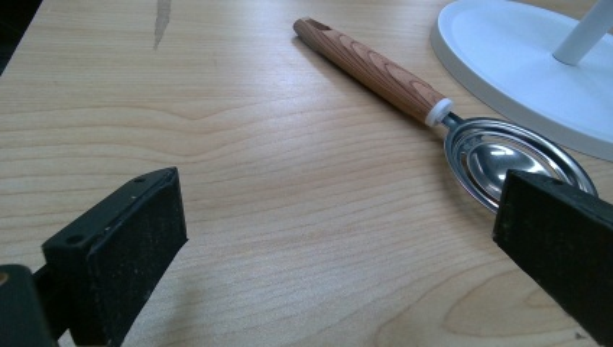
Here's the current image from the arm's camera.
**the camera and pixel (240, 51) less than 0.3 m apart?**
yes

**Measure pixel (356, 321) to pixel (359, 181), straight line. Roughly is fine. Use a full sentence.**
The Euclidean distance from pixel (356, 321) to pixel (359, 181) measures 0.06 m.

**Which one is closer up, pixel (571, 326) or pixel (203, 60)? Use a full sentence.**
From the camera's viewpoint, the closer of pixel (571, 326) and pixel (203, 60) is pixel (571, 326).

**Tell me the distance from the viewpoint to pixel (359, 181). Roughly is fine. Use a full sentence.**
Looking through the camera, pixel (359, 181) is about 0.15 m away.

**Not the pixel distance, the real one: how far is pixel (265, 223) from pixel (203, 60)? Roughly is fine. Use a full sentence.**
The straight-line distance between pixel (265, 223) and pixel (203, 60) is 0.12 m.

**What's the z-distance of pixel (265, 223) from the camera? Roughly is fine. Use a full sentence.**
The camera sees pixel (265, 223) at a depth of 0.13 m.

**Give the depth of pixel (356, 321) relative to the camera. Roughly is fine. Use a full sentence.**
Seen from the camera, pixel (356, 321) lies at a depth of 0.11 m.

**What's the distance from my viewpoint to pixel (563, 320)? Roughly is fine. Use a full sentence.**
The range from the camera to pixel (563, 320) is 0.12 m.

